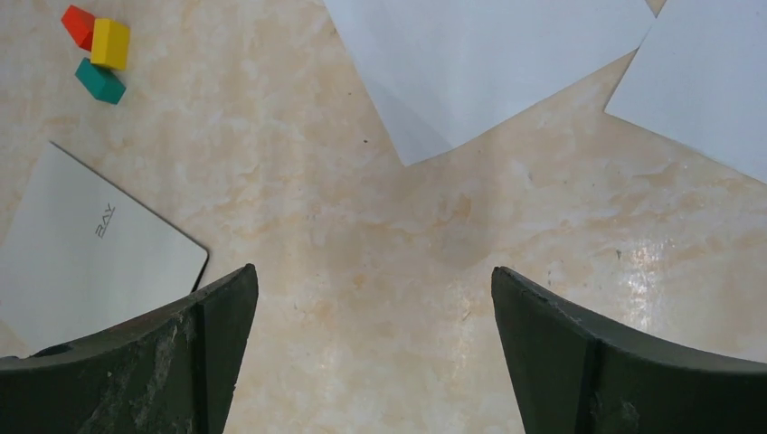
- TCP to the white sheet near (691, 92) along tool axis: 6.3 in
- the white sheet near (691, 92) left or right of hand: right
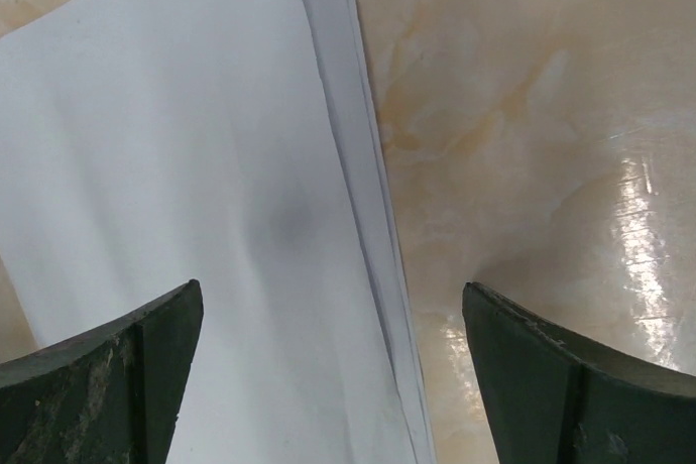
- TCP to the white sheet near (136, 114) along tool axis: 3.0 in
- the white sheet near (136, 114) left or right of hand: left
